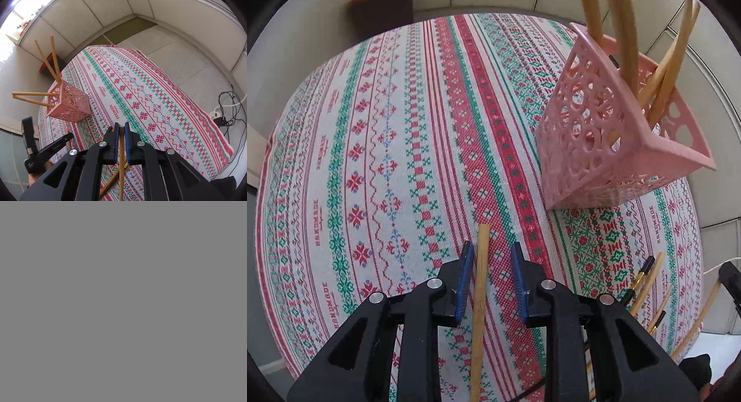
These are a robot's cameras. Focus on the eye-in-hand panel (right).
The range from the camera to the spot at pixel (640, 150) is 0.045 meters.
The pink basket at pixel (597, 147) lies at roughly 0.071 meters from the camera.
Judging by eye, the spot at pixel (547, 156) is 0.130 meters from the camera.
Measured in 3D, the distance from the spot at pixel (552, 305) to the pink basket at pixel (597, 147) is 0.068 meters.
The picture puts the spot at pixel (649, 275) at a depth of 0.131 meters.
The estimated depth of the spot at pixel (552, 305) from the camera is 0.068 meters.
